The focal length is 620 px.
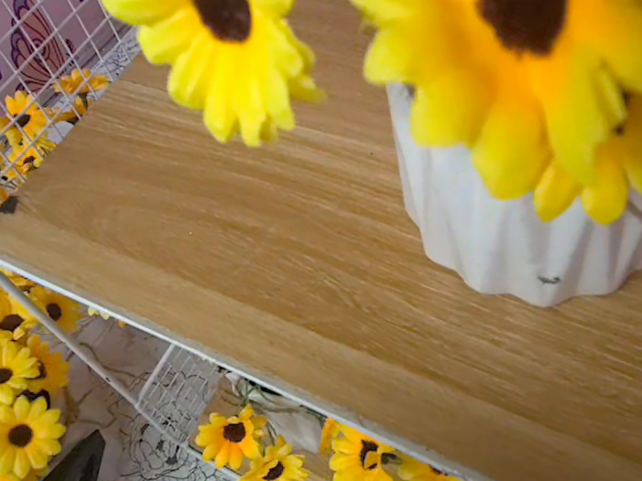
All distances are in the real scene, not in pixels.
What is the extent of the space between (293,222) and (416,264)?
49 mm

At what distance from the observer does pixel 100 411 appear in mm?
490

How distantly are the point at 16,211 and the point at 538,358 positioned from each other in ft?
0.704

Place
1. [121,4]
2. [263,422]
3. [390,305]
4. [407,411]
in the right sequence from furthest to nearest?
[263,422] → [390,305] → [407,411] → [121,4]

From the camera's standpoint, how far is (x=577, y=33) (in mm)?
81

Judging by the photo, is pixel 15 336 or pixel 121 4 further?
pixel 15 336

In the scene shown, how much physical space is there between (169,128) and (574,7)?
21.6 centimetres

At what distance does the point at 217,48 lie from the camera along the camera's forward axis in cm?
11.8

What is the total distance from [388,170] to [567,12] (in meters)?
0.150

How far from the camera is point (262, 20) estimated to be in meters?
0.110

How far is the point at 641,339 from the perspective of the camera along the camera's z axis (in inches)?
6.84

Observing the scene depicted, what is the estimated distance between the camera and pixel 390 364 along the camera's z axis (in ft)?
0.617

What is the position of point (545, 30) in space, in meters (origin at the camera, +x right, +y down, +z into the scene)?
(0.030, -0.026, 0.083)

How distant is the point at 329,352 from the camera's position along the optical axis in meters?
0.195

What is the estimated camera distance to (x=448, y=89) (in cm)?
8.7

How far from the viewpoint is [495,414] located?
0.565ft

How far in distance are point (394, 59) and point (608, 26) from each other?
2.8 cm

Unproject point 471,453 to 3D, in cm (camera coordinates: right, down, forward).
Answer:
(4.2, 5.5, 16.8)

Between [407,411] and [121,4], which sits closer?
[121,4]

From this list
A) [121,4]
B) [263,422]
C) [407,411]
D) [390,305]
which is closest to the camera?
[121,4]

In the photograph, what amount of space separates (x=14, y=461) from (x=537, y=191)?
35.1cm

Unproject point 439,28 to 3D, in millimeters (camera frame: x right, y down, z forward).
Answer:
(17, -27, 86)

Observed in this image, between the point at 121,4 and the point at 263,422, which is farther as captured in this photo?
the point at 263,422
